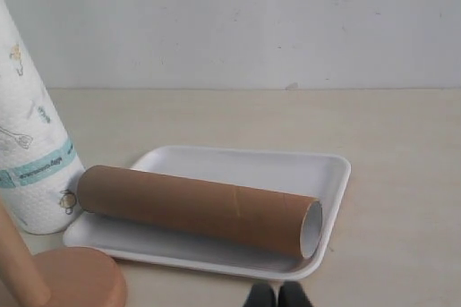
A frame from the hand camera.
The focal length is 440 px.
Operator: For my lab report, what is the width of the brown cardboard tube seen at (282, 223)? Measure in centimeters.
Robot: ~4.9 centimeters
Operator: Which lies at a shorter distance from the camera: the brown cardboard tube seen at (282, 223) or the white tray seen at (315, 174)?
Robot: the brown cardboard tube
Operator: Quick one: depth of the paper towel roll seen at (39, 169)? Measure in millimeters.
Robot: ~440 millimeters
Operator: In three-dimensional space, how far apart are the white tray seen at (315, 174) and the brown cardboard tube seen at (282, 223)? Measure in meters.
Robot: ~0.152 meters
